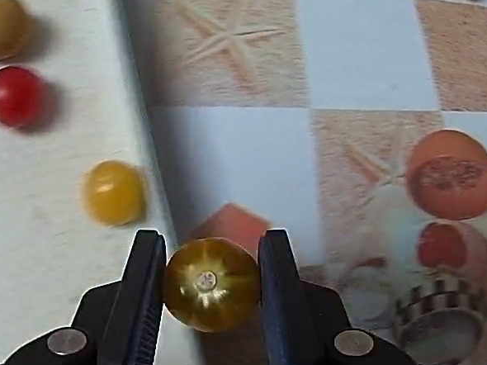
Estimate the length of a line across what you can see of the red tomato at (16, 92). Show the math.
Real span ≈ 2.3 cm
Opposite edges: (16, 66), (16, 130)
Span in the image = 130 − 66 = 64 px
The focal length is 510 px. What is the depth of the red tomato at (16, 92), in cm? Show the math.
Depth = focal length × real span ÷ span in the image = 510 × 2.3 ÷ 64 = 18.3 cm
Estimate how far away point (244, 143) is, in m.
0.200
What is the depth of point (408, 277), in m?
0.189
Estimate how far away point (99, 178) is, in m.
0.166
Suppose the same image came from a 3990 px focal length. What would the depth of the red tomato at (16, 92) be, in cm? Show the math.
Depth = focal length × real span ÷ span in the image = 3990 × 2.3 ÷ 64 = 143.4 cm
